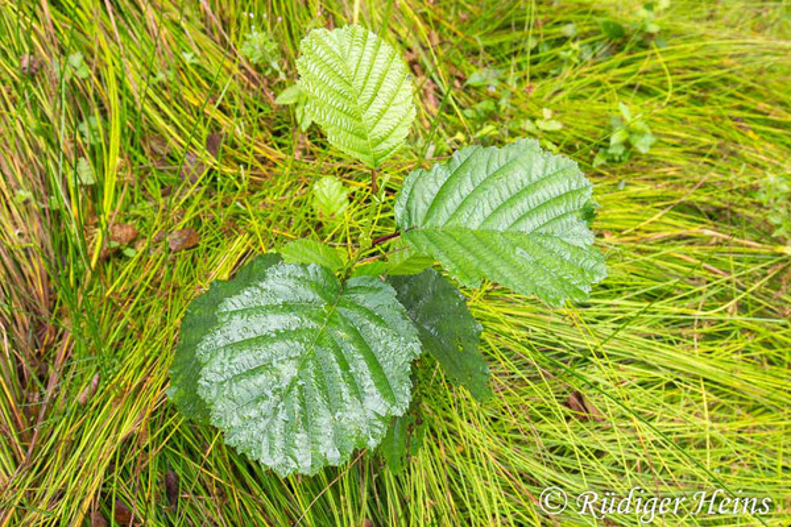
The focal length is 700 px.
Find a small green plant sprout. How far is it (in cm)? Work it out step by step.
Location: (386, 290)
Opposite edges: (232, 444), (517, 140)
Span in the image = √((517 - 232)² + (444 - 140)²) = 417 px
Real span ≈ 16.4 cm
Depth = focal length × real span / span in the image = 700 × 16.4 / 417 = 27.5 cm
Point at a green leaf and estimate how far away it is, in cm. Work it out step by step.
Location: (305, 366)
Opposite edges: (202, 398), (415, 332)
Span in the image = √((415 - 202)² + (398 - 332)²) = 223 px
Real span ≈ 8.5 cm
Depth = focal length × real span / span in the image = 700 × 8.5 / 223 = 26.7 cm
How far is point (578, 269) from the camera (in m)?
0.26
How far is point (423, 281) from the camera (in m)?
0.32
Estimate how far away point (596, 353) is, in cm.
41.6
